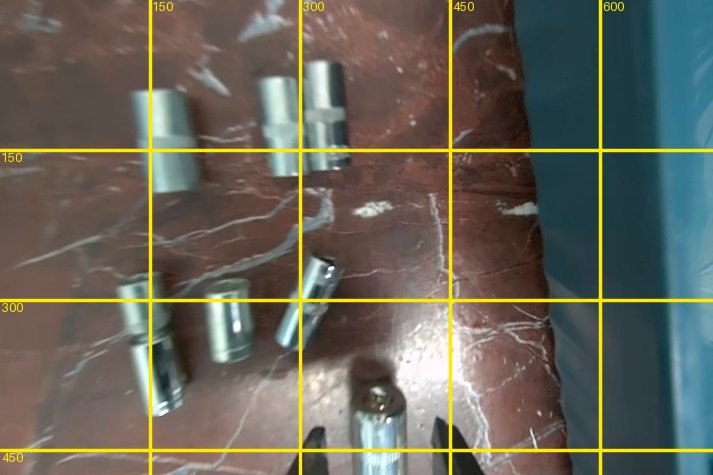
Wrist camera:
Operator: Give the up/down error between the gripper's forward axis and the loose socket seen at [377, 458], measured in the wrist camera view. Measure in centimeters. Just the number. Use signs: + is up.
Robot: -2.6
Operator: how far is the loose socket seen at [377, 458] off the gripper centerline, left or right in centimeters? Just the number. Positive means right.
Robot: -0.2
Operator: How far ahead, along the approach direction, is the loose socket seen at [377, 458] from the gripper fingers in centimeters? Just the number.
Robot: 1.3
